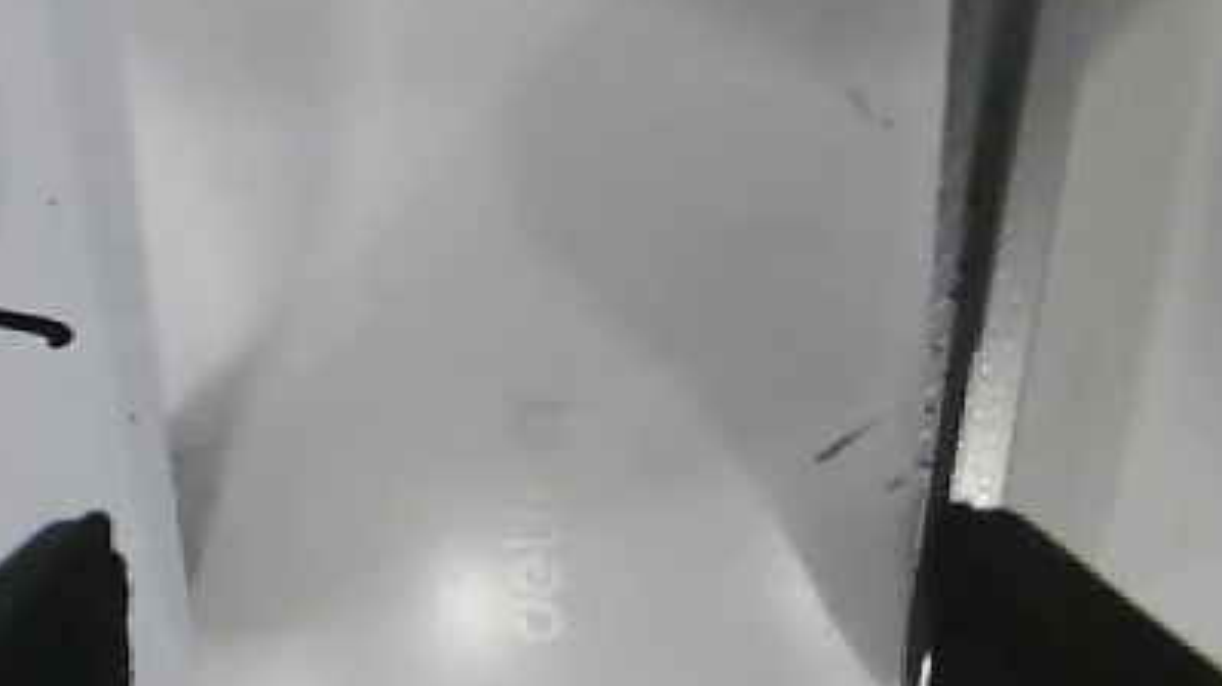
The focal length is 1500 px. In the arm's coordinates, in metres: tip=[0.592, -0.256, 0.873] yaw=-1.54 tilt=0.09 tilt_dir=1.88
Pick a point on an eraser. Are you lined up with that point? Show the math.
Eraser: pixel (543, 295)
Going straight down, the gripper lands at: (521, 592)
Error right in the picture ≈ 0.002 m
Error up in the picture ≈ 0.027 m
Picture right, in the arm's axes = (cos(yaw), sin(yaw)) = (cos(-1.54), sin(-1.54)) = (0.031, -1.000)
Picture up, in the arm's axes = (-sin(yaw), cos(yaw)) = (1.000, 0.031)
Move = error right × picture right + error up × picture up = 0.002 × (0.031, -1.000) + 0.027 × (1.000, 0.031) = (0.027, -0.001) m
New position = tip + move = (0.592, -0.256) + (0.027, -0.001) = (0.619, -0.257) m
Length of the move = √(0.027² + (-0.001)²) = 0.027 m
Lined up (within 0.02 m)? 0.027 ≥ 0.02, so no
